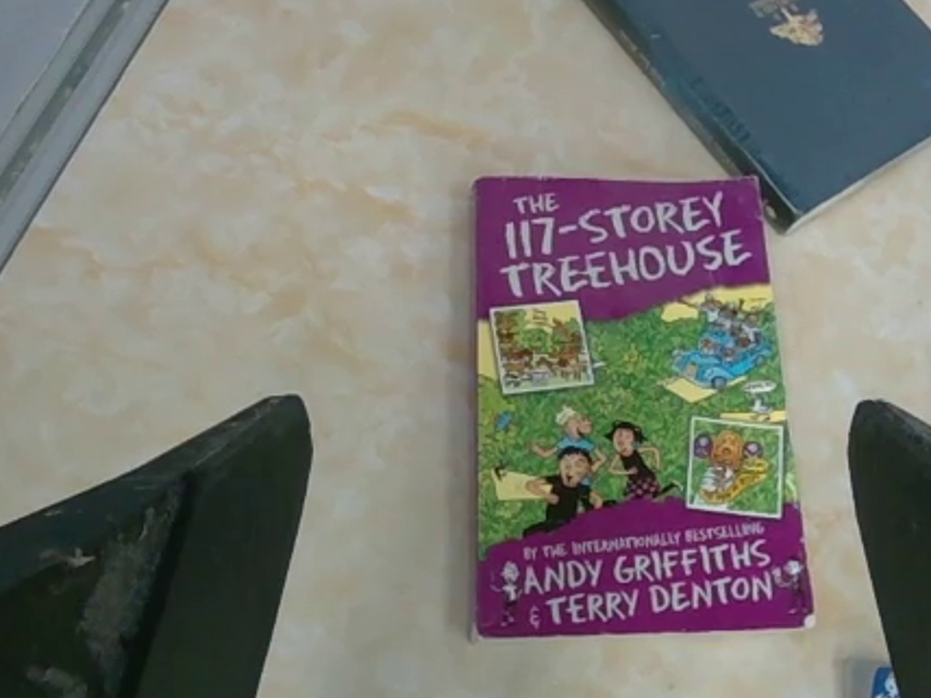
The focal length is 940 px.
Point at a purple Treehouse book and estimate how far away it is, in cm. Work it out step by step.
Pixel: (631, 403)
Edge pixels: (644, 181), (644, 631)
Apparent size = 631 - 181 = 450 px
Real size ~ 19.4 cm
Distance from the camera = focal length * real size / apparent size = 940 * 19.4 / 450 = 40.5 cm
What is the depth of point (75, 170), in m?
0.411
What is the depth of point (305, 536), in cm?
36.6
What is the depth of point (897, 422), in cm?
12.8
